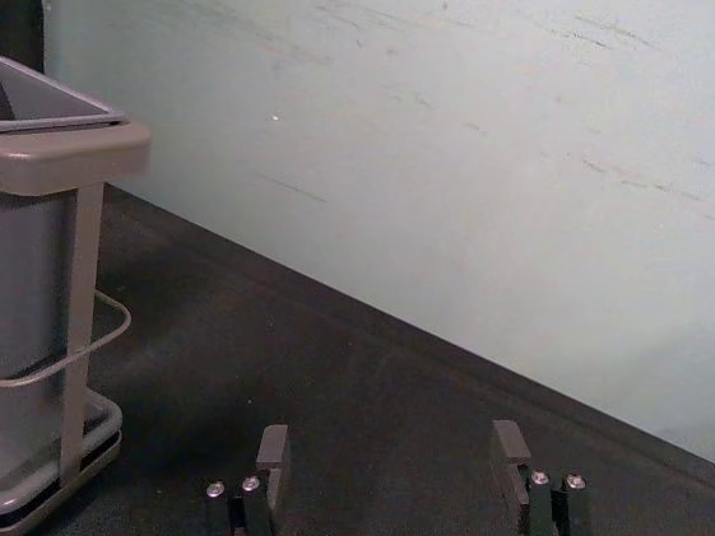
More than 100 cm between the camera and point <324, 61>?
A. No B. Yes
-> A
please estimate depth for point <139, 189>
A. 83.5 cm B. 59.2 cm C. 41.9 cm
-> A
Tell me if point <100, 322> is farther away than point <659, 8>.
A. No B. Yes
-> A
